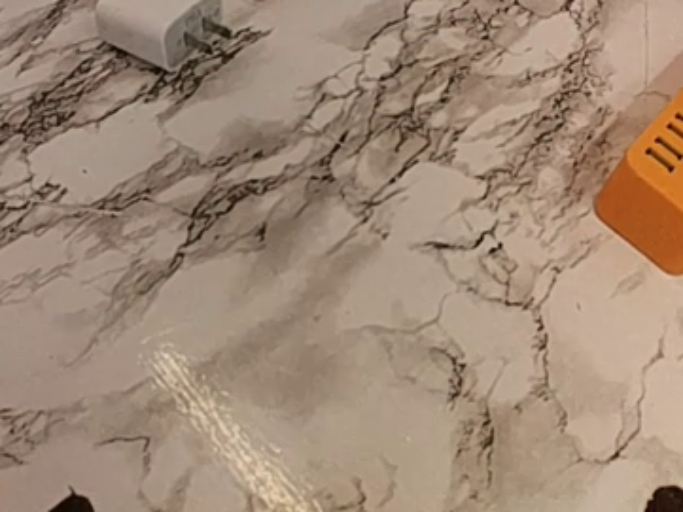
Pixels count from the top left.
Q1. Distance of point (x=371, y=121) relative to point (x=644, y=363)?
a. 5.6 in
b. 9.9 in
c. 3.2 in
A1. a.

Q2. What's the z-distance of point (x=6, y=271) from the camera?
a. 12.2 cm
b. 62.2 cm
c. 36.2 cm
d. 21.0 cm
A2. d.

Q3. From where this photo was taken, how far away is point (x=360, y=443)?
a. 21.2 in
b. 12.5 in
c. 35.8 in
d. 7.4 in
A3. d.

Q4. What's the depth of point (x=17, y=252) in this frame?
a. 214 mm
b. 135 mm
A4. a.

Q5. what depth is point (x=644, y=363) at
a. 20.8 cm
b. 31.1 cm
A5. a.

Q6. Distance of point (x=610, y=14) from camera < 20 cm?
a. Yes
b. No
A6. b.

